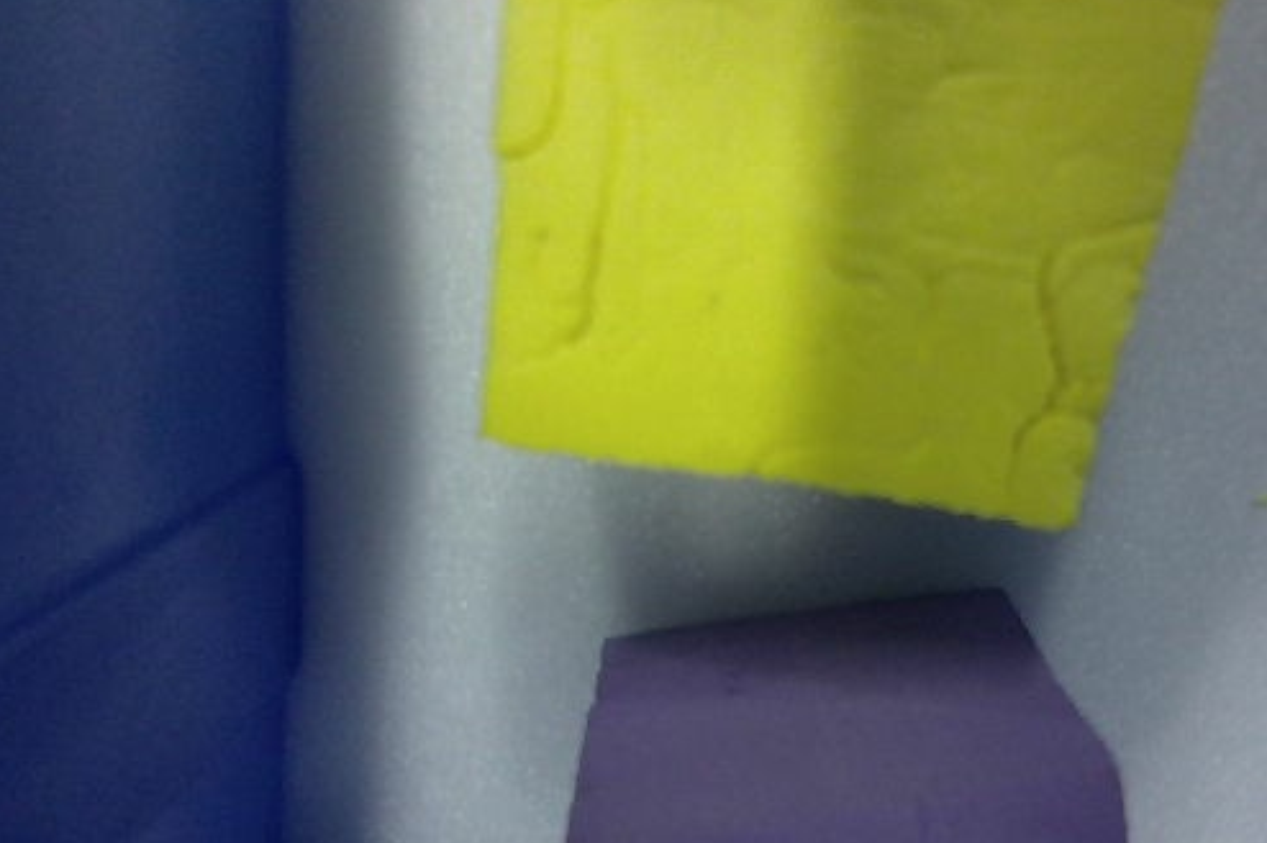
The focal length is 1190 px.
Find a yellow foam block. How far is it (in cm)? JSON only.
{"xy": [842, 155], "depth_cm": 10.2}
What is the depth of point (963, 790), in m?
0.121
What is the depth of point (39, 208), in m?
0.111
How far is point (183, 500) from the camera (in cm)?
14.1
